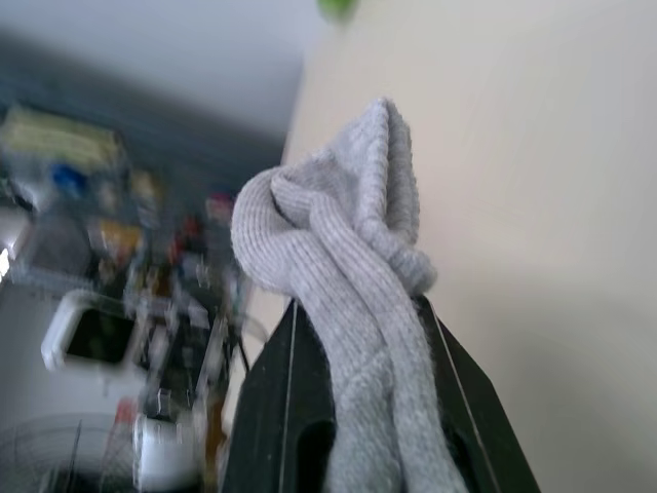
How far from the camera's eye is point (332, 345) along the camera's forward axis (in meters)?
0.062

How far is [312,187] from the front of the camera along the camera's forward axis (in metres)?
0.099

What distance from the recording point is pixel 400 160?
0.100 meters

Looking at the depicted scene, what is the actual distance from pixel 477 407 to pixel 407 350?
0.014 m

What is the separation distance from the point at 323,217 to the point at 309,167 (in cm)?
2.8

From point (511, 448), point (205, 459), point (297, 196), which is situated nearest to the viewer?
point (511, 448)

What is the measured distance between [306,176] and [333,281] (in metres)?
0.042

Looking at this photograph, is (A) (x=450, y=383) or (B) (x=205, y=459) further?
(B) (x=205, y=459)

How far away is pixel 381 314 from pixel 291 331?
0.015 metres

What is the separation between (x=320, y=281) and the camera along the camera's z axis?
6.9cm

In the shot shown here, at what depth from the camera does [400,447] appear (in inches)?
2.24

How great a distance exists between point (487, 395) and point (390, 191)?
0.052 metres

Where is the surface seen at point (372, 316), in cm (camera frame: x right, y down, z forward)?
(0.7, 1.2, 6.5)

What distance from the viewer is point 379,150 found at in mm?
95

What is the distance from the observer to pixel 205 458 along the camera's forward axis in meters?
0.340

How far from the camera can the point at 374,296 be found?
0.215 feet

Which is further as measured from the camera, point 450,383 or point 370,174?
point 370,174

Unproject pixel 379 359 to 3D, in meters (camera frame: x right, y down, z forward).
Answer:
(0.007, 0.017, 0.060)

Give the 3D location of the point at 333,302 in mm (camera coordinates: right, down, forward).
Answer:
(1, 10, 66)

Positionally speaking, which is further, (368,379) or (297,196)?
(297,196)

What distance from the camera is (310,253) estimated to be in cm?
7.4

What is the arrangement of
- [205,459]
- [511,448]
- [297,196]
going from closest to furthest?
[511,448]
[297,196]
[205,459]
